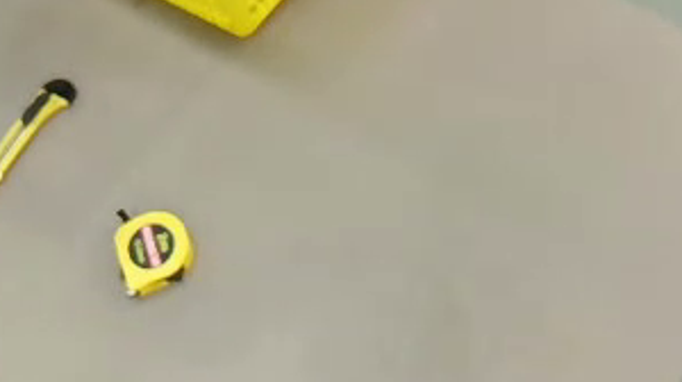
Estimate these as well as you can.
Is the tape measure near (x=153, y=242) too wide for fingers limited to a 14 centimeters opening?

No.

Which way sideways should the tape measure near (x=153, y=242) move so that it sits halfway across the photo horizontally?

right

